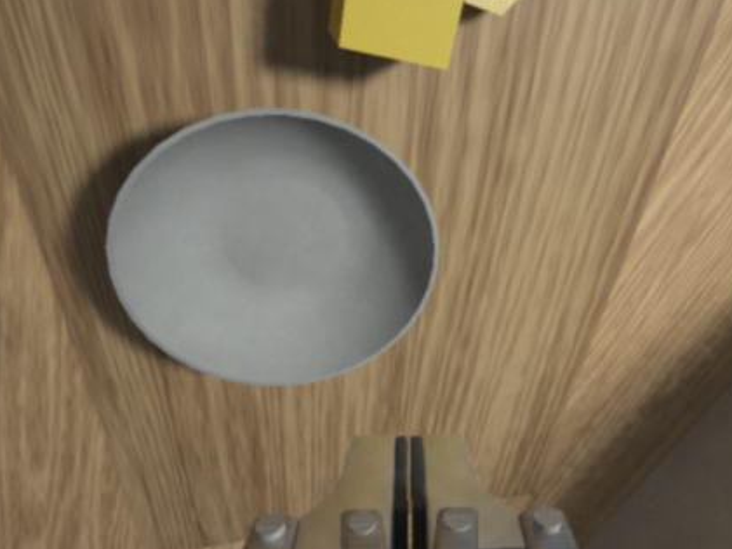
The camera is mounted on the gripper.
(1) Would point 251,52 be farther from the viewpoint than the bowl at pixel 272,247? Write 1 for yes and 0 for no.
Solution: 0
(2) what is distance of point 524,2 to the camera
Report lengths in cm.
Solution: About 28.9 centimeters.
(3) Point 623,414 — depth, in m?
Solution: About 0.523 meters from the camera.
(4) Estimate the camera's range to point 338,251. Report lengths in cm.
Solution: Somewhere near 35.3 centimeters.
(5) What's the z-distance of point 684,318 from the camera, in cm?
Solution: Depth: 45.7 centimeters.
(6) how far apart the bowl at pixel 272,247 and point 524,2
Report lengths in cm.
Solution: They're about 21.4 centimeters apart.
